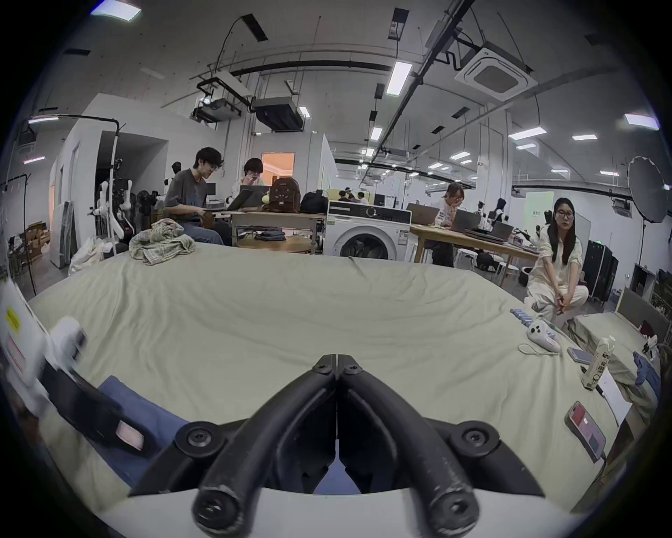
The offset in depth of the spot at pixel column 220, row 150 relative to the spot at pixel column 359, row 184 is -2.7 m.
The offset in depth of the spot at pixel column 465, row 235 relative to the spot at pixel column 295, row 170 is -4.2 m.
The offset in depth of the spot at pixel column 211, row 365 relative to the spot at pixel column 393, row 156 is -6.7 m.
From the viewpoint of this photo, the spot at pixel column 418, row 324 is 0.4 m away.
